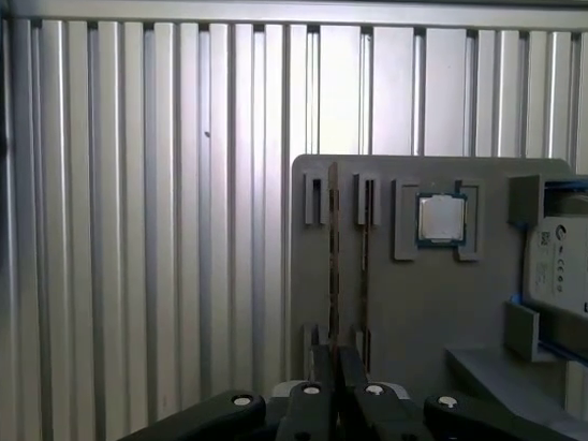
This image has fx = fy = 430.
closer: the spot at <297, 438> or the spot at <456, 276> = The spot at <297, 438>.
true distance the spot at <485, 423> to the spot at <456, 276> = 0.230 m.
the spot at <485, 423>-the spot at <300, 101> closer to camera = The spot at <485, 423>.
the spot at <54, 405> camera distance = 0.316 m.
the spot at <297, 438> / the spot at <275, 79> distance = 0.266 m.
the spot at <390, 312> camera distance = 0.311 m.
